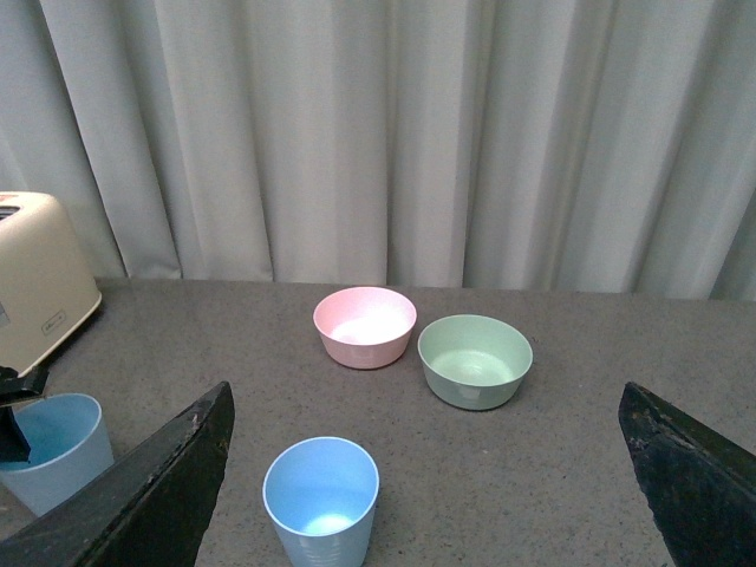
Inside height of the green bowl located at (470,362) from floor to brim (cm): 4.5 centimetres
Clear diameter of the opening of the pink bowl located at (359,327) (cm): 11.6 centimetres
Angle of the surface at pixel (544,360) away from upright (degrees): 90 deg
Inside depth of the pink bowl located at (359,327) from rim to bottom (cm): 4.4 centimetres
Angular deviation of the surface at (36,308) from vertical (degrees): 2 deg
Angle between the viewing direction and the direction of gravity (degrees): 61 deg
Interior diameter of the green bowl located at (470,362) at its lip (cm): 11.3 centimetres
